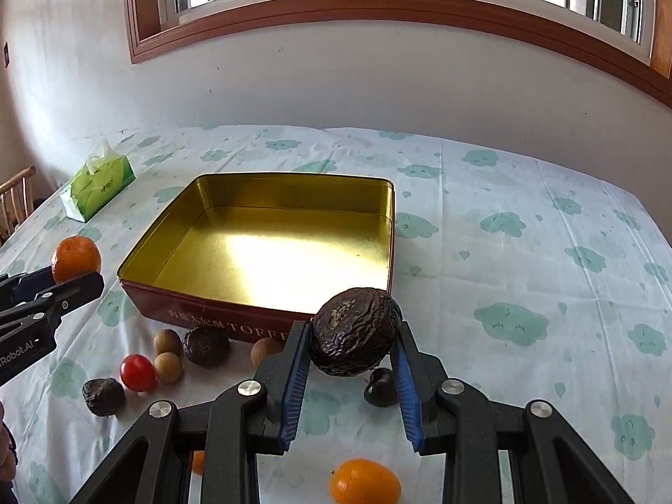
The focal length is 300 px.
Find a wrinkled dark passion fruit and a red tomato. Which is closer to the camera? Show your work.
Wrinkled dark passion fruit: at (355, 328), depth ~ 10.3 cm
Red tomato: at (137, 370), depth ~ 17.4 cm
Depths: 10.3 < 17.4
Closer: wrinkled dark passion fruit
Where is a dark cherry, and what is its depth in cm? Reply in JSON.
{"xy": [379, 392], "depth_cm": 17.9}
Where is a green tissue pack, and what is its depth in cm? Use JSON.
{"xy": [107, 171], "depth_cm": 37.5}
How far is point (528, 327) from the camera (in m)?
0.227
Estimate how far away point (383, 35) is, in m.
0.498
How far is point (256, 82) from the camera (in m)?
0.634
